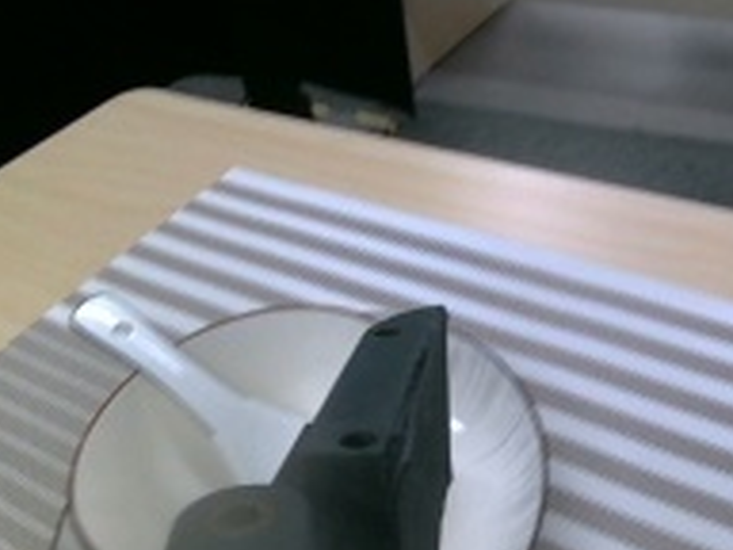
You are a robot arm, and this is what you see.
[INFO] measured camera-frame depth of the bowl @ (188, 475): 32.8 centimeters
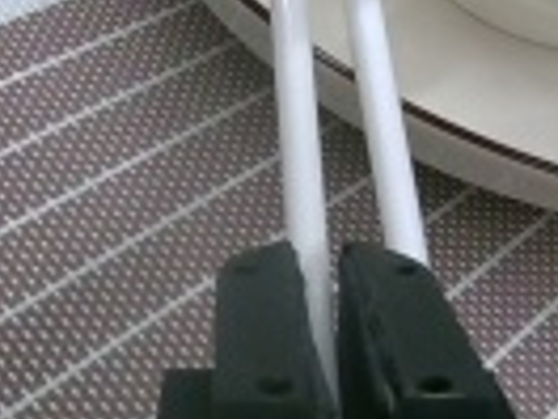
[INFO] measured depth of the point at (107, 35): 17.2 centimeters
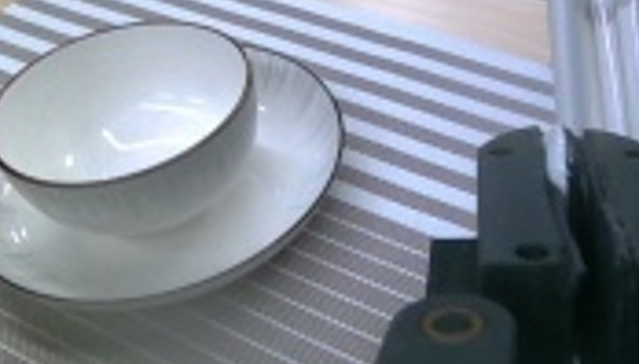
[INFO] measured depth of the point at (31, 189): 36.1 centimeters
